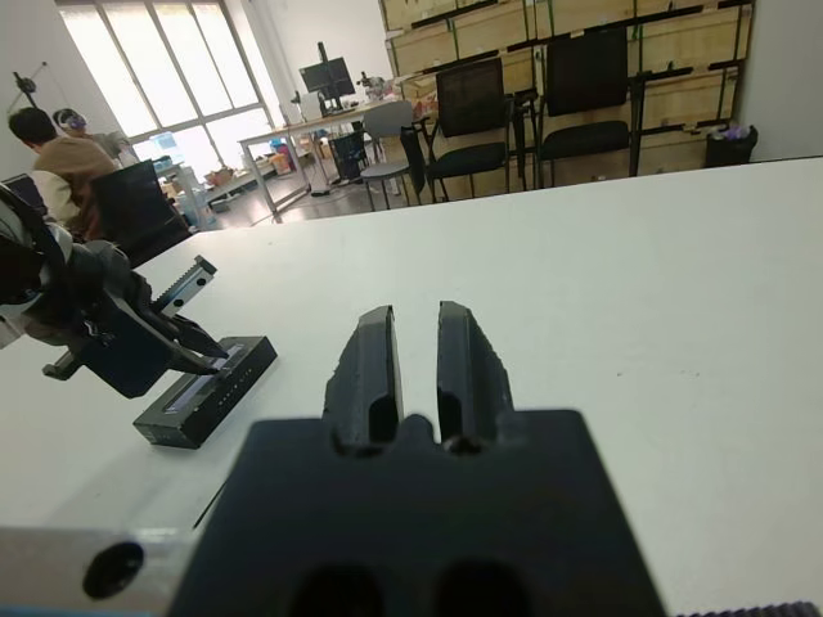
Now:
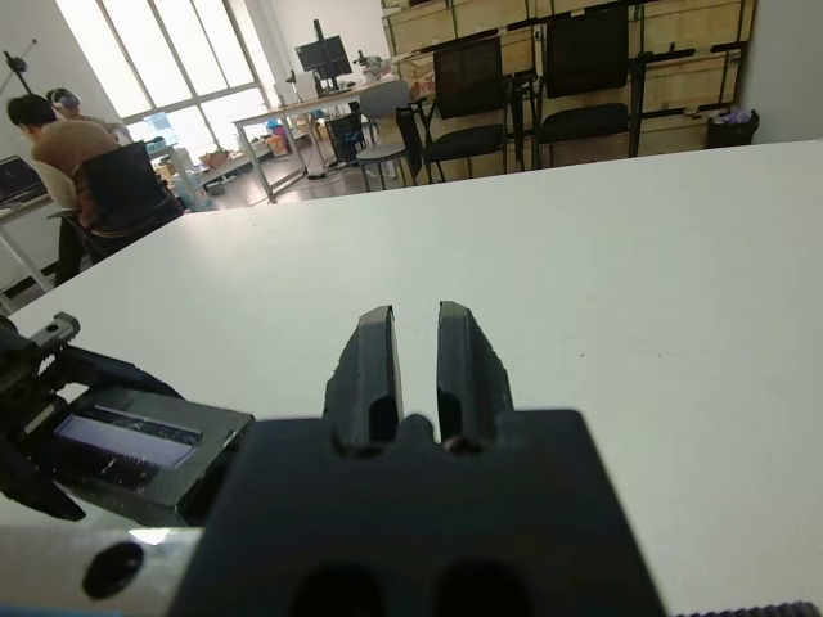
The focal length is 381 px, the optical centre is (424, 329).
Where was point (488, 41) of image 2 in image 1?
[489, 62]
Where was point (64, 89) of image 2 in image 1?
[71, 109]
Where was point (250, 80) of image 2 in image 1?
[254, 100]
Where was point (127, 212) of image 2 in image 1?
[134, 230]
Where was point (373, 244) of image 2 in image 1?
[386, 263]
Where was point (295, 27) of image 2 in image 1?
[299, 50]
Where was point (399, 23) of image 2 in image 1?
[402, 46]
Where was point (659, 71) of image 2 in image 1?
[658, 89]
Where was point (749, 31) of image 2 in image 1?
[745, 49]
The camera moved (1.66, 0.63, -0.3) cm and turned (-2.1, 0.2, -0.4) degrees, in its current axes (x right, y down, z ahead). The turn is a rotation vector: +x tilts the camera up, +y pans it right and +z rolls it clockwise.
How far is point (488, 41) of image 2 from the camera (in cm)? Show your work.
In image 1: (489, 62)
Lens distortion: small
Without the rotation = (489, 62) rotated by (2.1, -0.2, 0.4) degrees = (491, 41)
Parallax in x = 491 − 488 = 3 px, too small to triangulate
Depth by eye ≈ 234.2 cm
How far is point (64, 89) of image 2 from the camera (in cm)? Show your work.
In image 1: (71, 109)
Lens distortion: too large to triangulate
Depth by eye ≈ 291.4 cm
